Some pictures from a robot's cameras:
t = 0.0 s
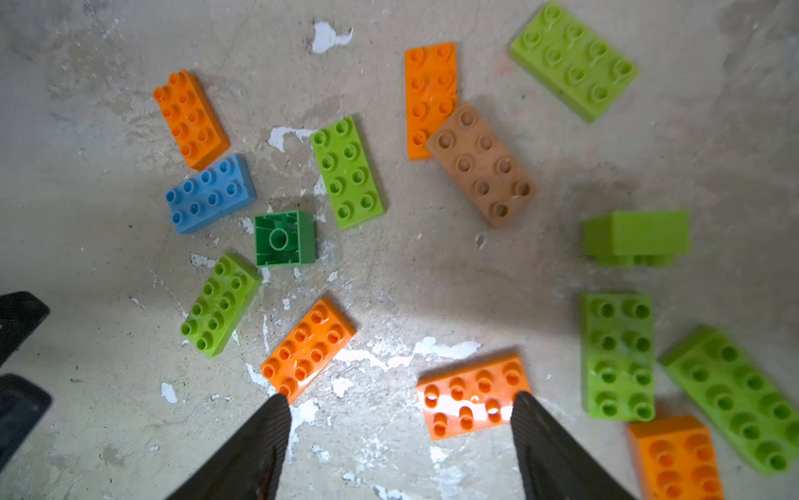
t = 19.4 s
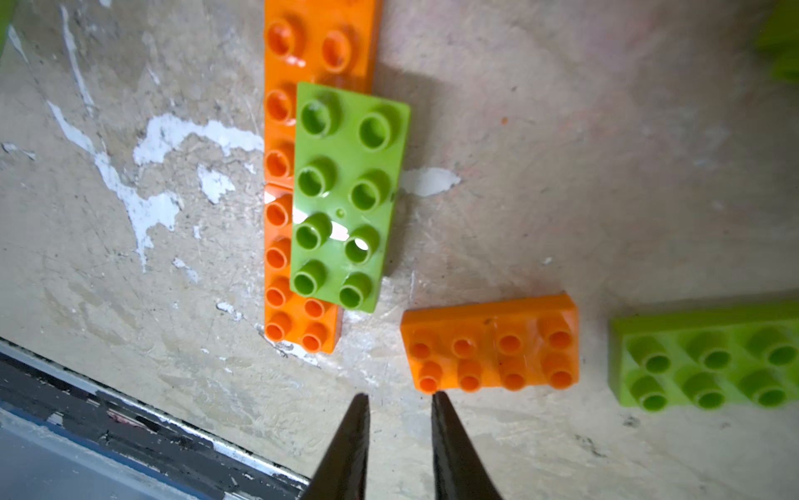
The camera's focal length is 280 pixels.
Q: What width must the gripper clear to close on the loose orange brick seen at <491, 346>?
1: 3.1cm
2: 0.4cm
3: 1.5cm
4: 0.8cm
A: 1
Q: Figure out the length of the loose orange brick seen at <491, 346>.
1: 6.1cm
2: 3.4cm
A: 1
